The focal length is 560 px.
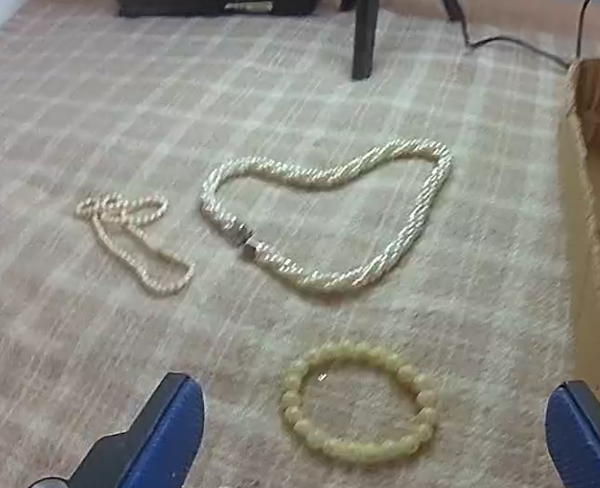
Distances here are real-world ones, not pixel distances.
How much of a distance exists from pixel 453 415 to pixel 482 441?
1.7 cm

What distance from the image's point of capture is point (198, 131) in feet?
1.255

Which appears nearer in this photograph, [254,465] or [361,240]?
[254,465]

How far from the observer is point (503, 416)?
0.695 feet

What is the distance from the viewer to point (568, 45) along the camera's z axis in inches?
16.64

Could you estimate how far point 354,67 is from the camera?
41.9cm

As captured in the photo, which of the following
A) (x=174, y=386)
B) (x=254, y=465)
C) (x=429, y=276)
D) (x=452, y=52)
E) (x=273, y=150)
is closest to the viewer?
(x=174, y=386)

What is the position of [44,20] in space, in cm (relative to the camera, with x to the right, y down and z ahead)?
(-31.9, -26.5, 59.9)

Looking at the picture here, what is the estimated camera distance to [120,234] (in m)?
0.318

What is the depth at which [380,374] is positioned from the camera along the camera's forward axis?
0.773 ft

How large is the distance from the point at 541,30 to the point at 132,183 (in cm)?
36.9

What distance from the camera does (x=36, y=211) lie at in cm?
34.5

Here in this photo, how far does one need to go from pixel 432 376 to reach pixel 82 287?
189 millimetres

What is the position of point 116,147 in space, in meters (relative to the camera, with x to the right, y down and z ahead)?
(-0.131, -0.067, 0.381)

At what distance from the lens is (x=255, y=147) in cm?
36.0

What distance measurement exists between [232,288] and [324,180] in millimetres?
90

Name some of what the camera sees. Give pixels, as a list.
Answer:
- yellow beaded bracelet [363, 397]
